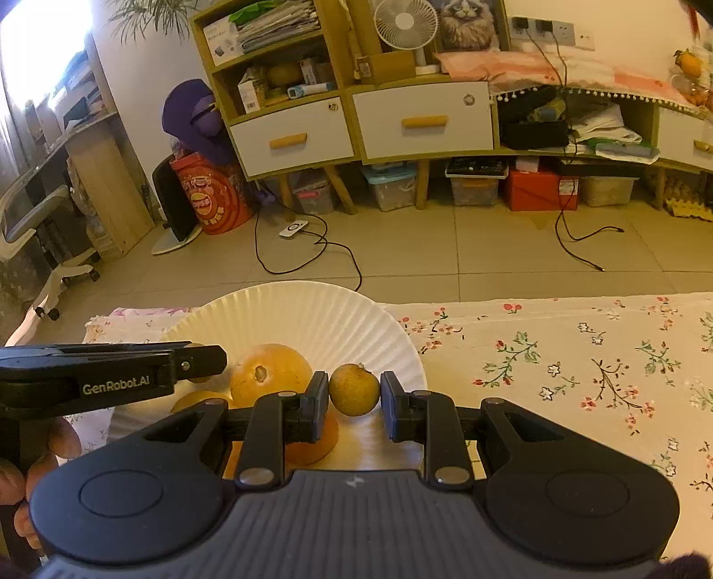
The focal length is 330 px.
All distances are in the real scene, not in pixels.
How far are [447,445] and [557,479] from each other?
27 mm

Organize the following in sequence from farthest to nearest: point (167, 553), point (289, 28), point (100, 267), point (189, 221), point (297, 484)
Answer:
point (100, 267)
point (189, 221)
point (289, 28)
point (297, 484)
point (167, 553)

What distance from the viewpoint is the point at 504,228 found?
2.738ft

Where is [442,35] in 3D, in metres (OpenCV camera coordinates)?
(0.274, -0.824, 0.747)

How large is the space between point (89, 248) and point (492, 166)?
199.5cm

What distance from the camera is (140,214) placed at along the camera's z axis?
1.472 m

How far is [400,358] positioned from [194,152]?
3.778ft

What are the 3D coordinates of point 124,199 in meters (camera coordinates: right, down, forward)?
(-1.185, -0.533, 1.359)

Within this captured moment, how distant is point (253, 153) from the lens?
918 mm

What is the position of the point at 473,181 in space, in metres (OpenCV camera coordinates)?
(0.353, -0.353, 0.882)

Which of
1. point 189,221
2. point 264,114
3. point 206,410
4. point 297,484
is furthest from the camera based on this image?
point 189,221

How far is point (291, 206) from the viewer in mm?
1087

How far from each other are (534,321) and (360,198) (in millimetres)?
943

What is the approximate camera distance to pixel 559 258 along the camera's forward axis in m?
0.703

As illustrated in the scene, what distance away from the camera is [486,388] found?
18.5 centimetres

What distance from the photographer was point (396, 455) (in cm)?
14.0

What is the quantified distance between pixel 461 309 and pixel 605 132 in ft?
2.886

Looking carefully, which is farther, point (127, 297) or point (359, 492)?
point (127, 297)

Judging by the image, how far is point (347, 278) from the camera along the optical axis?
82.3cm

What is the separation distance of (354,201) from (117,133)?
1329 mm

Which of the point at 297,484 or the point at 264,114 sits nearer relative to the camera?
the point at 297,484

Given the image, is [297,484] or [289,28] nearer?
[297,484]

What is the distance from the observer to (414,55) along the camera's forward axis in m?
0.741
